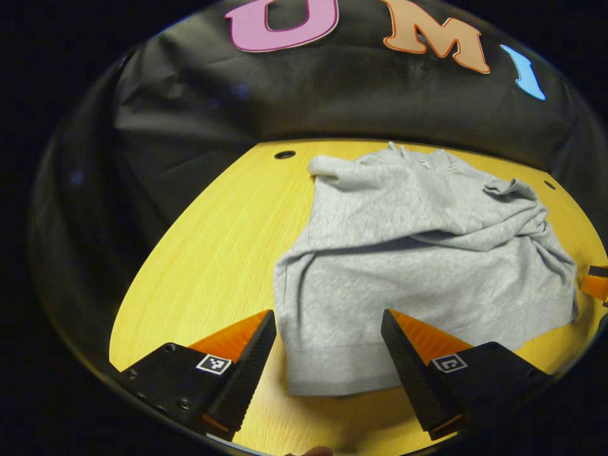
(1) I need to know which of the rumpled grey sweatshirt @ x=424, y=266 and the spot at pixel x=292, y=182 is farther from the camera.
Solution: The spot at pixel x=292, y=182.
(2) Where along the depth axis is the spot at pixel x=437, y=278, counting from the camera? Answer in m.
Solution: 0.162 m.
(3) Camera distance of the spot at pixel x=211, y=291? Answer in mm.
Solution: 207 mm.
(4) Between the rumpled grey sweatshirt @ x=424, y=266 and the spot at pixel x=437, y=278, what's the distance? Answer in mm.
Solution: 21 mm.
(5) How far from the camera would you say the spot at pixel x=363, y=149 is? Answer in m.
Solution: 0.432 m.
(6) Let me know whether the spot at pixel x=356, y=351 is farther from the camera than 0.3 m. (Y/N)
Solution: N.
